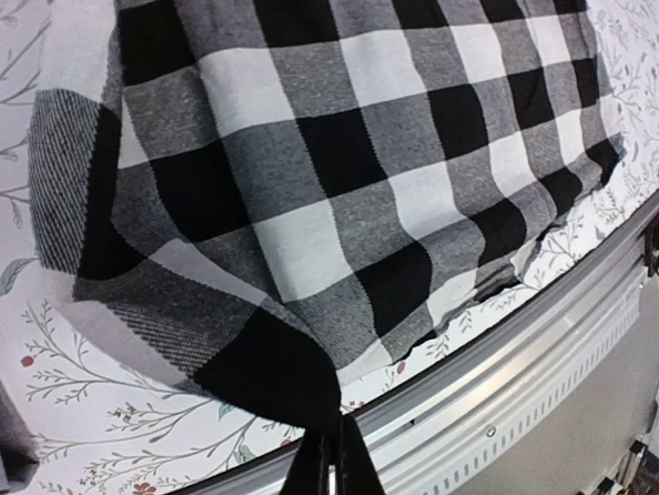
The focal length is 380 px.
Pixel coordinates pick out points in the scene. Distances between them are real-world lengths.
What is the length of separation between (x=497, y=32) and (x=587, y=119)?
0.383ft

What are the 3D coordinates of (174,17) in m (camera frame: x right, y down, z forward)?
(-0.070, -0.103, 0.139)

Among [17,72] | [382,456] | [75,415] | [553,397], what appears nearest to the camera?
[17,72]

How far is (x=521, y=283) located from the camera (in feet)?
0.853

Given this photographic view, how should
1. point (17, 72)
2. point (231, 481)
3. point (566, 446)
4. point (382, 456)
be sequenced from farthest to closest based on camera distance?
point (566, 446) → point (382, 456) → point (231, 481) → point (17, 72)

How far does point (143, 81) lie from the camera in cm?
14.3

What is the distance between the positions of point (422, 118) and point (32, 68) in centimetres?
20.2

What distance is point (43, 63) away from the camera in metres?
0.126

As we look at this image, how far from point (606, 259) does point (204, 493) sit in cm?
39.9

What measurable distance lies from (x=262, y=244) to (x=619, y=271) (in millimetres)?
380

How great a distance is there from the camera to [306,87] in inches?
6.53

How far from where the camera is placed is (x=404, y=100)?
0.619ft

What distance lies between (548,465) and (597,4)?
1.683 feet

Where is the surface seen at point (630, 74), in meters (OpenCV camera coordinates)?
(0.331, -0.187, 0.293)

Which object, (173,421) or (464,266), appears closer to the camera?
(173,421)

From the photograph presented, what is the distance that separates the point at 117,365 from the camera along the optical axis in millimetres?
165

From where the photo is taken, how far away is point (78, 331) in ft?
0.503

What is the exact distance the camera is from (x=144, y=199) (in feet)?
0.511

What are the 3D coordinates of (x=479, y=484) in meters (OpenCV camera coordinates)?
(0.144, 0.229, 0.296)

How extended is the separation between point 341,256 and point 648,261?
1.380 ft

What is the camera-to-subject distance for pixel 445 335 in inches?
9.41

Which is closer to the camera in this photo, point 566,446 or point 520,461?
point 520,461

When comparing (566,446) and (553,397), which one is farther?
(566,446)
